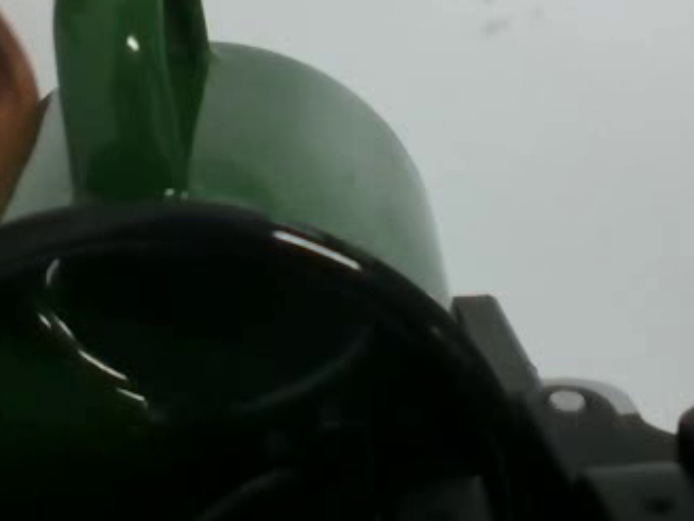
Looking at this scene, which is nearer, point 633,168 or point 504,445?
point 504,445

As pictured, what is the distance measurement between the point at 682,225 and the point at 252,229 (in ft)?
0.79

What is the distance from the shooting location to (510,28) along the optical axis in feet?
1.21

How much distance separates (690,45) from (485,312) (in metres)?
0.21

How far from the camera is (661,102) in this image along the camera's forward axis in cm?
36.9

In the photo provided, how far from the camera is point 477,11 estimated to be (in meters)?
0.37

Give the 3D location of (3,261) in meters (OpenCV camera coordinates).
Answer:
(-0.037, 0.000, 0.135)

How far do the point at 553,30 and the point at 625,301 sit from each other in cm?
8.2

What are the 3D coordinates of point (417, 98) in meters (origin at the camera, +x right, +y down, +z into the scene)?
(0.020, -0.045, 0.358)

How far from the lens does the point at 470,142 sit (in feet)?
1.17

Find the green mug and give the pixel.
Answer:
[261, 170]

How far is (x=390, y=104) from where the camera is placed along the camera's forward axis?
0.36 meters

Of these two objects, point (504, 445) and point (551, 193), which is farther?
point (551, 193)

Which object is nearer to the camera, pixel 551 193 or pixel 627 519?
pixel 627 519

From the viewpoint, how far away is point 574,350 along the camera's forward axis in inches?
13.45

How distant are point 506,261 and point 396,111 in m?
0.05

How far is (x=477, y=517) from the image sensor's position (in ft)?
0.41

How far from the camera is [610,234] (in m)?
0.35
